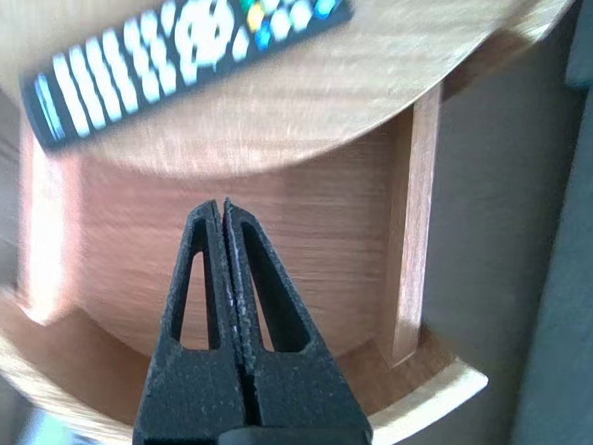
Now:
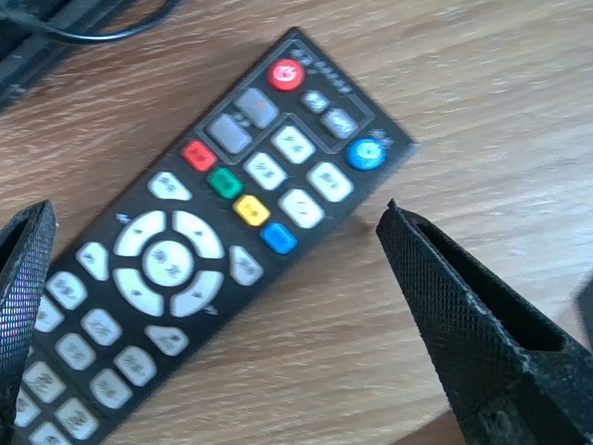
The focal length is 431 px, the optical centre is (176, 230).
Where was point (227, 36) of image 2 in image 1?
out of view
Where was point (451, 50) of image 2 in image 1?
out of view
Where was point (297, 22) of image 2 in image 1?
out of view
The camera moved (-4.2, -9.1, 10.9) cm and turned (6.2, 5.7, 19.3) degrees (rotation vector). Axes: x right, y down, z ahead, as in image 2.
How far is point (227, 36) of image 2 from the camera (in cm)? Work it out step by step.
Match in image 1: out of view, so can't triangulate
Depth ~ 14.0 cm
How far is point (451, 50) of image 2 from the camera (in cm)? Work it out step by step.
Match in image 1: out of view, so can't triangulate
Depth ~ 13.2 cm
